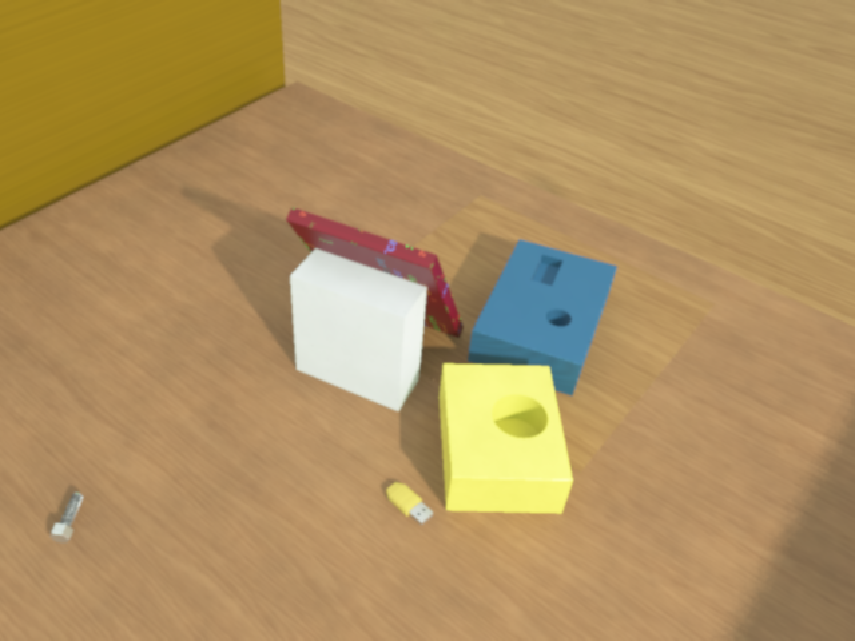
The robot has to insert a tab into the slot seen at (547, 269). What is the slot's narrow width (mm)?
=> about 19 millimeters
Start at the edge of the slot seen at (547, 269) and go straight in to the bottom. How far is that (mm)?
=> about 9 millimeters
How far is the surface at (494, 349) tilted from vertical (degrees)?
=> about 0 deg
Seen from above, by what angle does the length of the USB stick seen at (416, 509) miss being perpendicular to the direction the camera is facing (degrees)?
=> about 44 deg
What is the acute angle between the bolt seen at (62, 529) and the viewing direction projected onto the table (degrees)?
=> about 0 deg
